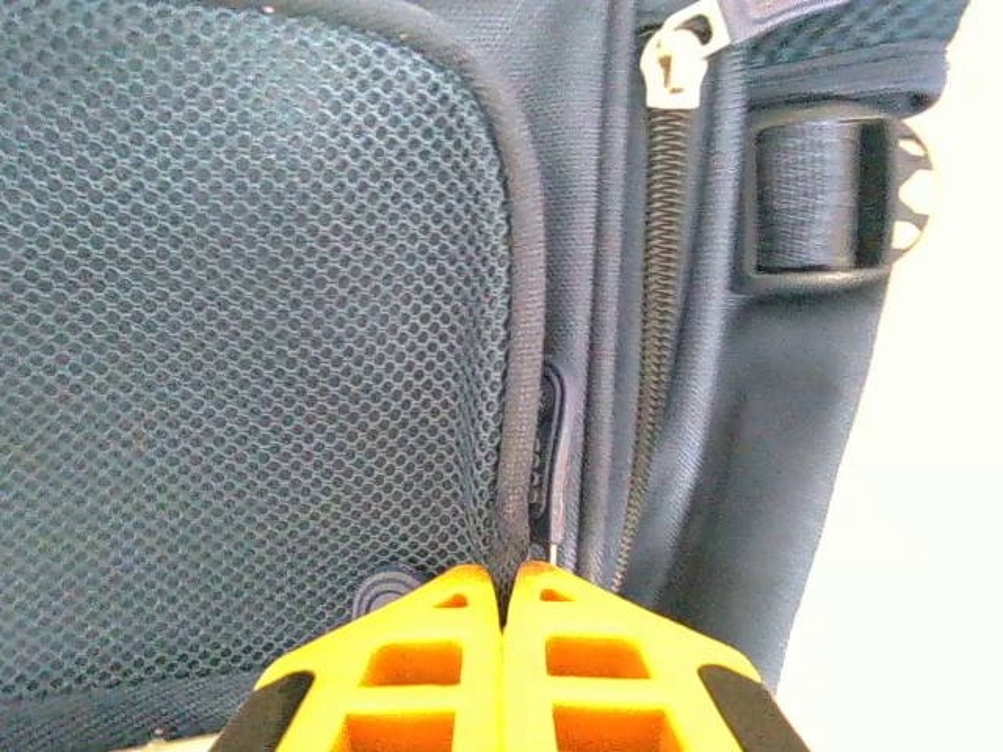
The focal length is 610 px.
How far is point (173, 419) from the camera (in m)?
0.102
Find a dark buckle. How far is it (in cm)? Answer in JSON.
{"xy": [889, 155], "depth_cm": 10.9}
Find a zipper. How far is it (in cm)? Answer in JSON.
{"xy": [695, 32], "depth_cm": 10.5}
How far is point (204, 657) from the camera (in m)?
0.107
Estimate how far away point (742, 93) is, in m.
0.106
